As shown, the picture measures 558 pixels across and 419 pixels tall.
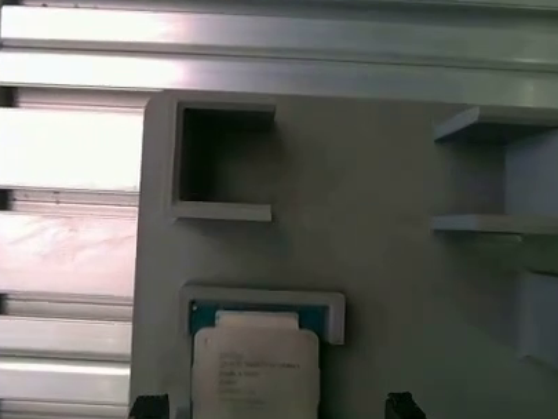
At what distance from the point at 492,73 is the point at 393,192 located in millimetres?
62

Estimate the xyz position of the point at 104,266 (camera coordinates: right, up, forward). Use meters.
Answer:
(-0.067, -0.022, 0.205)

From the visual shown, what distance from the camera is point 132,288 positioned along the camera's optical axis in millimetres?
205

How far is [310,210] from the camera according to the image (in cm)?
20.3

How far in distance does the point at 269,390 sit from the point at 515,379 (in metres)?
0.093

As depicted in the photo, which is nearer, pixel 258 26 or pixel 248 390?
pixel 248 390

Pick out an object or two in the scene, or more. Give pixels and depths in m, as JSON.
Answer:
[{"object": "cpu", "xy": [255, 382], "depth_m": 0.185}]

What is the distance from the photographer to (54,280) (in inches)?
8.01

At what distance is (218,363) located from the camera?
0.184 metres

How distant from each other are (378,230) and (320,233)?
0.070 ft

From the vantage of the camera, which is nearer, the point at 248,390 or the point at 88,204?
the point at 248,390

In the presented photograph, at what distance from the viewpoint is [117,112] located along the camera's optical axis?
20.6cm

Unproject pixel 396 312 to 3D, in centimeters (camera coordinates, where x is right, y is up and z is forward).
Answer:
(4.3, -3.7, 20.4)

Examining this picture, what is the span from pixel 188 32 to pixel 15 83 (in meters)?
0.070

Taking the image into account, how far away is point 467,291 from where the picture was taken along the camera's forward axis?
0.206 m

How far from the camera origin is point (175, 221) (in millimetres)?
199

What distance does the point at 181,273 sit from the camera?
7.83 inches
